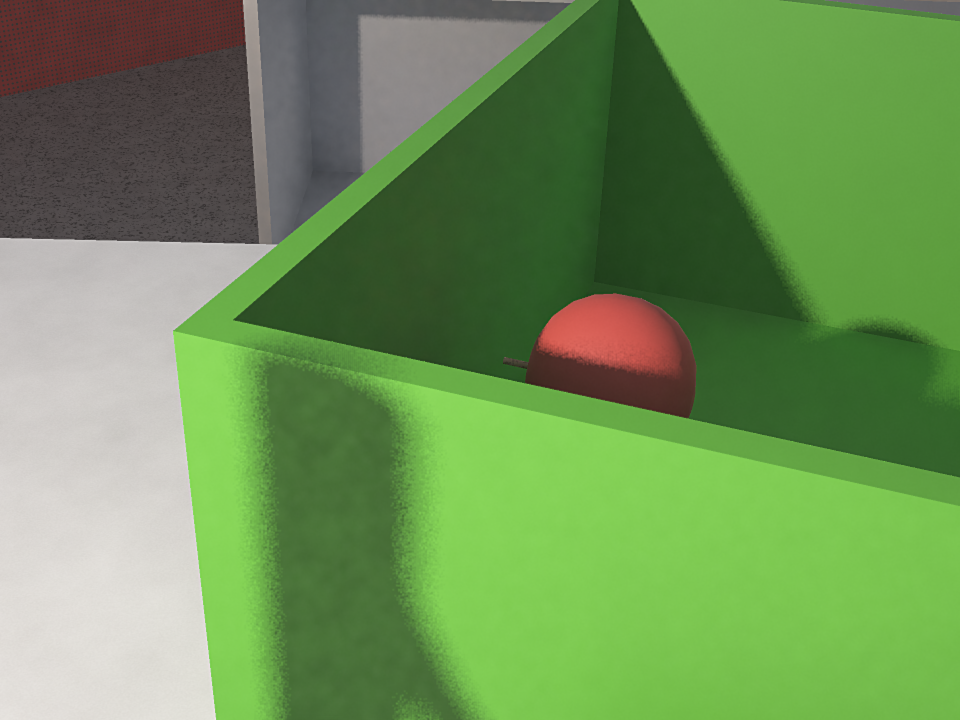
What's the camera depth reading for the spot at (x=561, y=374)? [m] No need to be exact. Digits only. Answer: 0.40
Which one is less deep in the scene, the spot at (x=320, y=629) or the spot at (x=728, y=251)? Answer: spot at (x=320, y=629)
I want to know how far the spot at (x=50, y=639) is from the camera. [m] No need to be exact. Digits only. Answer: 0.44
What's the distance to the spot at (x=545, y=460) from the camera position? [m] No need to be exact. Digits only. Answer: 0.27
The spot at (x=728, y=251) to the spot at (x=561, y=374), how far? [m] No need to be exact. Digits only. Answer: 0.28
